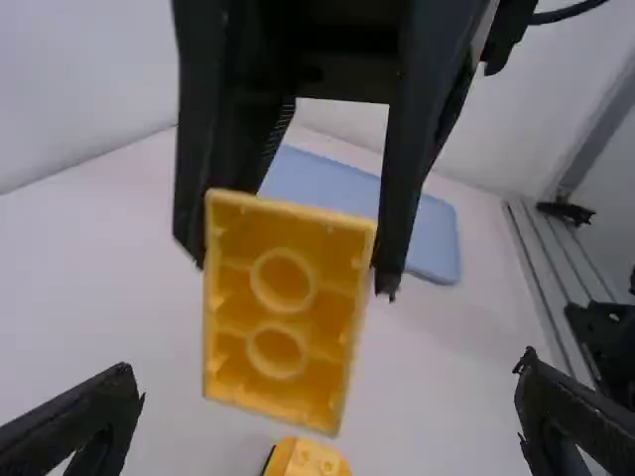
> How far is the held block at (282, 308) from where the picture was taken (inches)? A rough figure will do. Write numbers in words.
Three inches.
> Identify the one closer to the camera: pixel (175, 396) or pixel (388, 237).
Pixel (388, 237).
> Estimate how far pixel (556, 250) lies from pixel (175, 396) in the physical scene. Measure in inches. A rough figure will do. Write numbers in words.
Twenty-five inches.
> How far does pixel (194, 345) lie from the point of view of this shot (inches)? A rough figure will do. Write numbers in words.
Fourteen inches.
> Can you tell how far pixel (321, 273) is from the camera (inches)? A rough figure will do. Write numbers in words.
Three inches.
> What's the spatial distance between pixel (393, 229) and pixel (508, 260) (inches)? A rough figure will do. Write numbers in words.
Twenty-six inches.
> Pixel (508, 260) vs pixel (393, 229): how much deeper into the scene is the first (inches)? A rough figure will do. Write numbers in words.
Twenty-three inches.
